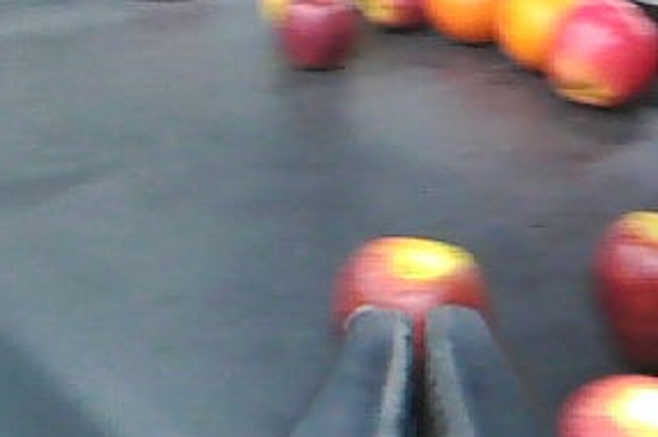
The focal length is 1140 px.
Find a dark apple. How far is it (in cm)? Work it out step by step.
Pixel: (318, 28)
Endpoints: (277, 29), (360, 29)
Size in pixels = 360 - 277 = 83 px
Physical size ≈ 7.9 cm
Depth = focal length × physical size / size in pixels = 1140 × 7.9 / 83 = 108.5 cm
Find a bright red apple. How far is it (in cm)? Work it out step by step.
Pixel: (606, 58)
Endpoints: (564, 93), (643, 14)
Size in pixels = √((643 - 564)² + (93 - 14)²) = 112 px
Physical size ≈ 9.6 cm
Depth = focal length × physical size / size in pixels = 1140 × 9.6 / 112 = 97.7 cm
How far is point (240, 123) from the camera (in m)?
0.95
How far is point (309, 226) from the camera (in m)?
0.77
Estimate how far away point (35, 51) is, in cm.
112.3
